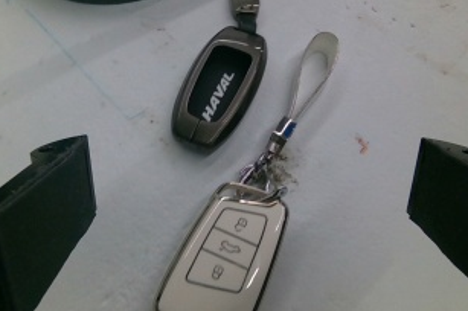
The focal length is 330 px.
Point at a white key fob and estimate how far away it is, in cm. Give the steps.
Location: (214, 282)
Endpoints: (184, 242), (268, 273)
Size in the image = sqrt((268 - 184)**2 + (273 - 242)**2) = 90 px
True size ~ 3.8 cm
Distance = focal length * true size / size in the image = 330 * 3.8 / 90 = 13.9 cm
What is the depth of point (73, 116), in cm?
19.3
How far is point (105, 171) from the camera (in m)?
0.177
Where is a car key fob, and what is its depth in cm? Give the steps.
Location: (218, 89)
Endpoints: (201, 52), (260, 81)
Size in the image = sqrt((260 - 201)**2 + (81 - 52)**2) = 66 px
True size ~ 3.9 cm
Distance = focal length * true size / size in the image = 330 * 3.9 / 66 = 19.5 cm
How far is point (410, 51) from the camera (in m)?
0.233
